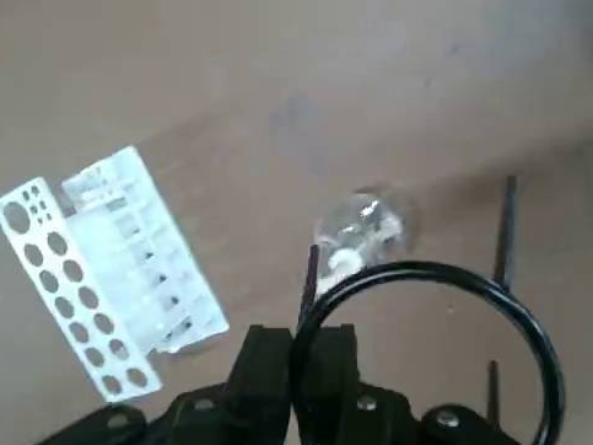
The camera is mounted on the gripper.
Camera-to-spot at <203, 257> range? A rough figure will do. 51 cm
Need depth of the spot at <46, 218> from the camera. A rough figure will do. 44 cm
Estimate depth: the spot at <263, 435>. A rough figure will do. 11 cm
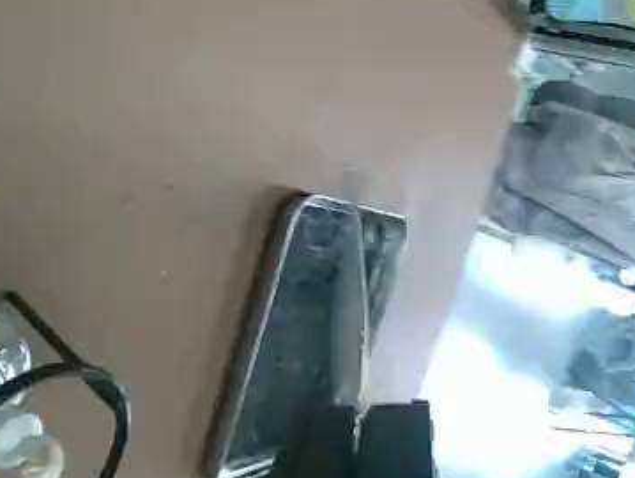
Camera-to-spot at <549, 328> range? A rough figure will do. 457 cm
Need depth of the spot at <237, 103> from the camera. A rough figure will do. 48 cm
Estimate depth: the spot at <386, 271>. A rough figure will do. 70 cm
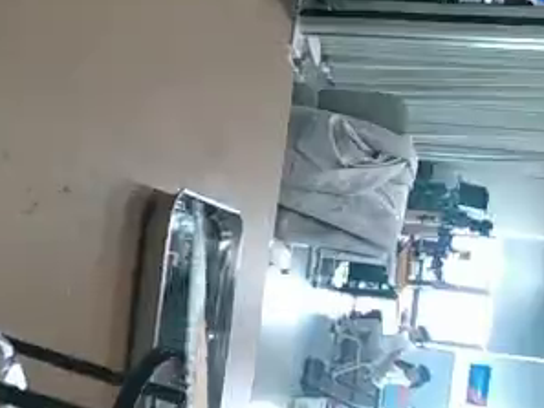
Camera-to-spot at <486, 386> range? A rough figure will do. 574 cm
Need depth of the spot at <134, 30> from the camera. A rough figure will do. 46 cm
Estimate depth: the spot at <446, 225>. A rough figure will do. 572 cm
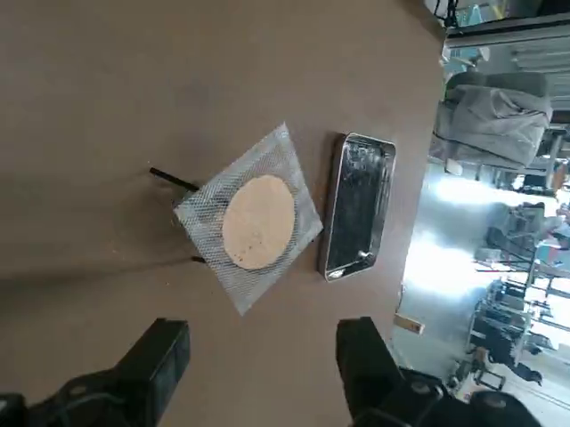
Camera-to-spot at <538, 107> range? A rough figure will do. 147 cm
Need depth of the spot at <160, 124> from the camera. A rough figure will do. 34 cm
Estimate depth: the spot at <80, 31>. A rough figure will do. 28 cm
